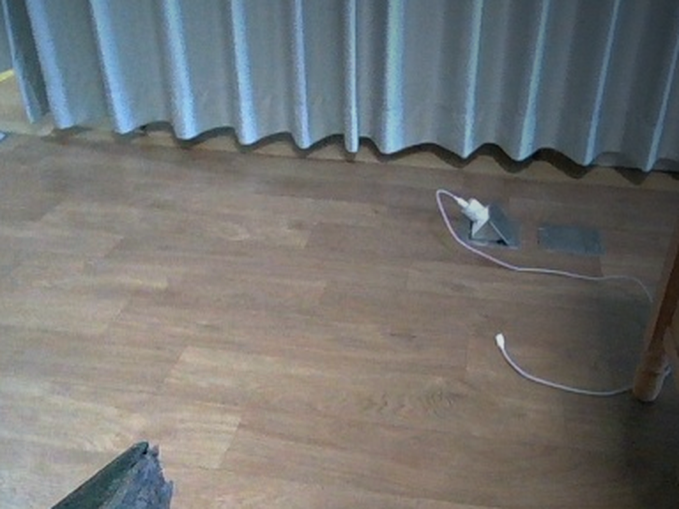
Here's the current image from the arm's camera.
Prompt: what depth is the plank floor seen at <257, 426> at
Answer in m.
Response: 0.92

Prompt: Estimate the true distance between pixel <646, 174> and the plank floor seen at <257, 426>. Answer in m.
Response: 1.25

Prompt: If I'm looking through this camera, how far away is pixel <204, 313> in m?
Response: 1.15

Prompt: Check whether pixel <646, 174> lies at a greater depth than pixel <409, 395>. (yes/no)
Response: yes

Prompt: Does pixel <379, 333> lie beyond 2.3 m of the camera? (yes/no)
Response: no

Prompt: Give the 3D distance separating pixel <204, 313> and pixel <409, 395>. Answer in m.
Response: 0.37

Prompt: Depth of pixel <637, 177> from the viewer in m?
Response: 1.71

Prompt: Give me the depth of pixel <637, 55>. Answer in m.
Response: 1.59

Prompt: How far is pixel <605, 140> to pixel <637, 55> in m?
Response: 0.20

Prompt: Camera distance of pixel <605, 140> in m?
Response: 1.69

